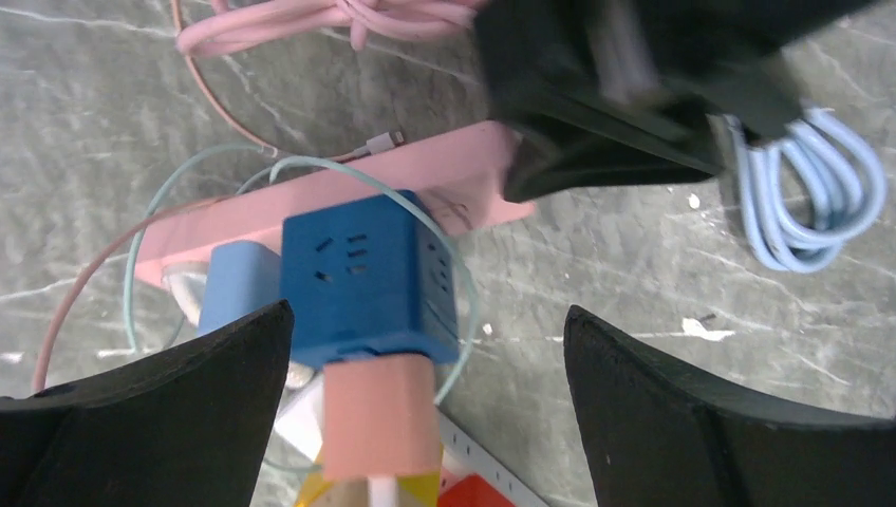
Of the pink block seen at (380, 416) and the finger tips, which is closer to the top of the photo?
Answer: The finger tips.
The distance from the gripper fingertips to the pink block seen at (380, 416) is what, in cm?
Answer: 4.1 cm.
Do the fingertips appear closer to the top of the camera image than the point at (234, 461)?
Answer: Yes.
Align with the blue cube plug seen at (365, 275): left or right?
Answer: Left.
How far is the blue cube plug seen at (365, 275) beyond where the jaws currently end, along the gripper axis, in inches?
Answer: 0.7 in.
